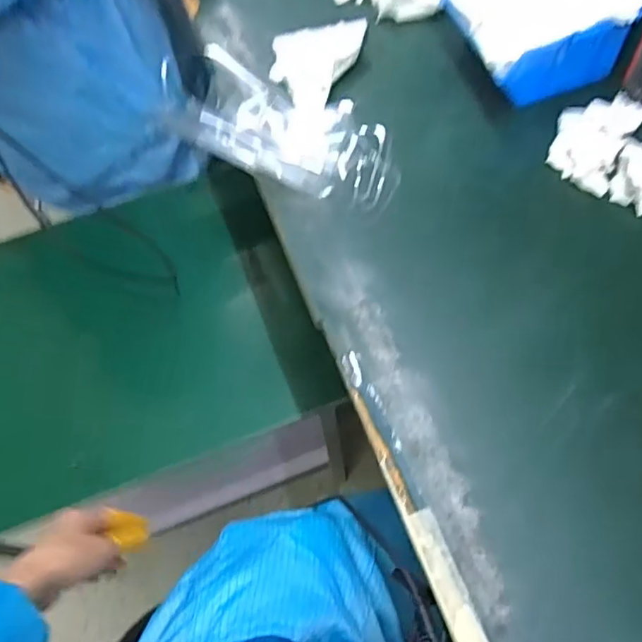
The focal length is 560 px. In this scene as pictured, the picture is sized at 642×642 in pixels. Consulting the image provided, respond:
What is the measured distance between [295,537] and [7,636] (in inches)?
8.29

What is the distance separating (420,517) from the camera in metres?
0.370

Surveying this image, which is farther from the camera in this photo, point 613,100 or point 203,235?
point 203,235

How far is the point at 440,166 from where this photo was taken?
51.3 centimetres

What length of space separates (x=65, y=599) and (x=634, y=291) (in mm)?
1038

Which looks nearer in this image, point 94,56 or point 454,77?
point 454,77

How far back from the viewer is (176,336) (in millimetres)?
756

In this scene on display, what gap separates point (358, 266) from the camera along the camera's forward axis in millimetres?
478

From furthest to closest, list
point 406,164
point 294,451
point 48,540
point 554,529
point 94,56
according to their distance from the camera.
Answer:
1. point 294,451
2. point 94,56
3. point 406,164
4. point 48,540
5. point 554,529

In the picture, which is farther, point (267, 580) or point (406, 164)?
point (406, 164)

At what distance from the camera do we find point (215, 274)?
758mm

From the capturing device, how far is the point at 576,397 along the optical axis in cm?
40.1

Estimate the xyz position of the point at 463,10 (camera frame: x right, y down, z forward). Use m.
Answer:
(0.126, -0.259, 0.517)

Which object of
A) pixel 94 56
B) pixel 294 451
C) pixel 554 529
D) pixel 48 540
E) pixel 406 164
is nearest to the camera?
pixel 554 529

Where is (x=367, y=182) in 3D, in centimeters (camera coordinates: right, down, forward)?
(4.4, -11.5, 50.7)

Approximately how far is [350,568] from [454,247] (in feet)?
0.953

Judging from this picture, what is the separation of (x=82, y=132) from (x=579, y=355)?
65.6 cm

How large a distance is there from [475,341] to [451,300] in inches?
1.58

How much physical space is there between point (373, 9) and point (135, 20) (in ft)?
1.114

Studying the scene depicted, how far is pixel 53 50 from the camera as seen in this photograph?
71.6 centimetres

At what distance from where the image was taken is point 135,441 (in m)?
0.717

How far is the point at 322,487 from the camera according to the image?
109.0 centimetres

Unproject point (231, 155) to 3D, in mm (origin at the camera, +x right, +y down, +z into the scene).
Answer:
(-71, -132, 507)
